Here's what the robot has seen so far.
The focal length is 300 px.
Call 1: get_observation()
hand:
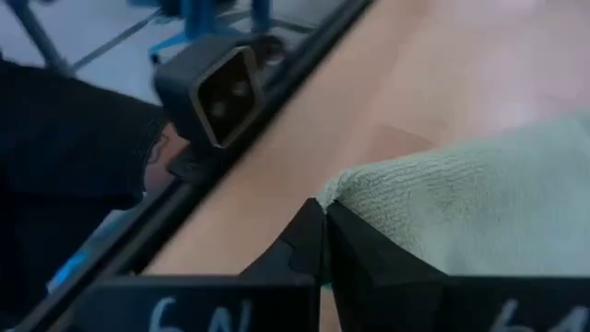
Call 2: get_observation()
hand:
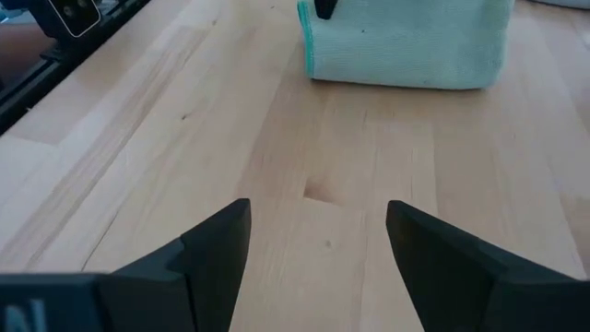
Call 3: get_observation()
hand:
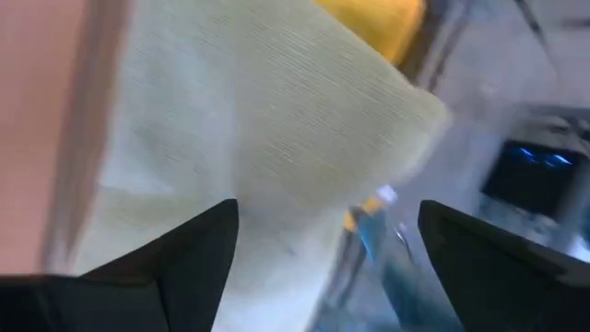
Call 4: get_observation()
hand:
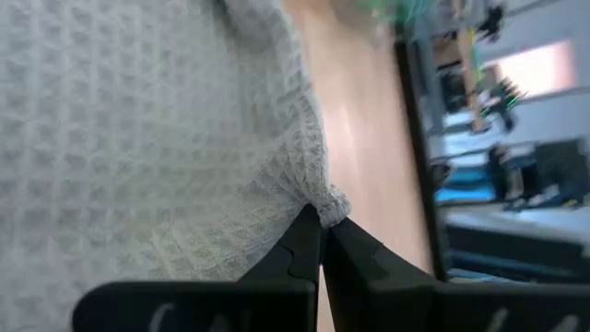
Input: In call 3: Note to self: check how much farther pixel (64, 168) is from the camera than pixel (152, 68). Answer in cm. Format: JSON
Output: {"estimate_cm": 3.4}
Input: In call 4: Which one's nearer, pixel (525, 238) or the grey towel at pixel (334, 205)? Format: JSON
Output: {"estimate": "grey towel at pixel (334, 205)"}
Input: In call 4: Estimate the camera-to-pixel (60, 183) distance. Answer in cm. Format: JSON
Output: {"estimate_cm": 8.2}
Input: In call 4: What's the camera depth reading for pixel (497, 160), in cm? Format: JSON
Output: {"estimate_cm": 302.2}
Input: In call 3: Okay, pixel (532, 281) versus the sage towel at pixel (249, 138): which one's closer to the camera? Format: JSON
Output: {"estimate": "pixel (532, 281)"}
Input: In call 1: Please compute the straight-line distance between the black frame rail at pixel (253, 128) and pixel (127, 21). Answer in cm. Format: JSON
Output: {"estimate_cm": 171.4}
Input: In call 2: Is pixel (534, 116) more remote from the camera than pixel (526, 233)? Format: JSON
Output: {"estimate": true}
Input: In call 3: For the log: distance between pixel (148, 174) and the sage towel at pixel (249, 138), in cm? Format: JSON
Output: {"estimate_cm": 4.8}
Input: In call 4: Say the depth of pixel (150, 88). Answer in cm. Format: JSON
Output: {"estimate_cm": 11.0}
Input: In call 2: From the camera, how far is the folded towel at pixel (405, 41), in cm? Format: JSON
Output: {"estimate_cm": 25.7}
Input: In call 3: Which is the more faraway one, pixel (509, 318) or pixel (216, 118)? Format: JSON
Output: {"estimate": "pixel (216, 118)"}
